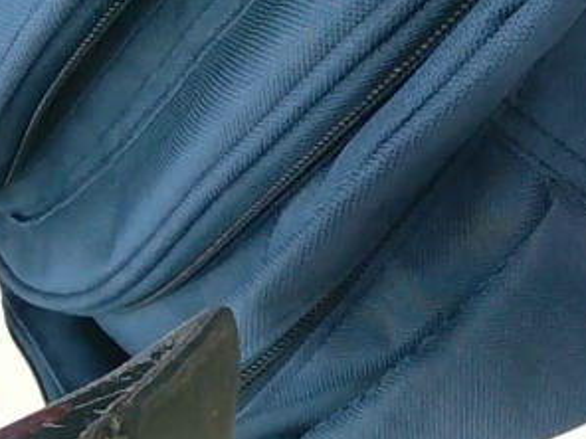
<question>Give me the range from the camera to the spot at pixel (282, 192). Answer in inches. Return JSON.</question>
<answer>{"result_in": 7}</answer>
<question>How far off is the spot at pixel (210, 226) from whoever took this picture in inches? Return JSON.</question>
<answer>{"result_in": 7}</answer>
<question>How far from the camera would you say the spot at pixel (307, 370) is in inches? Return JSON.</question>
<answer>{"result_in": 7}</answer>
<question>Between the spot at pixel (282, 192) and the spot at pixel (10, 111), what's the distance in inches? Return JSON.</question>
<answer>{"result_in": 3}</answer>
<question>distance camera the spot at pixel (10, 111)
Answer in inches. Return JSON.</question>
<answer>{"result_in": 8}</answer>
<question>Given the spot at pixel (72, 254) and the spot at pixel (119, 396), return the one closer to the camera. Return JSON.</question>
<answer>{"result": "spot at pixel (119, 396)"}</answer>
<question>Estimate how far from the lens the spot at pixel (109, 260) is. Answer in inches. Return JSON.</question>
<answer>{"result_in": 8}</answer>
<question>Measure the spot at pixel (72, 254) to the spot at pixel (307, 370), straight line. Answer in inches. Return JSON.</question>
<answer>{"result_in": 3}</answer>
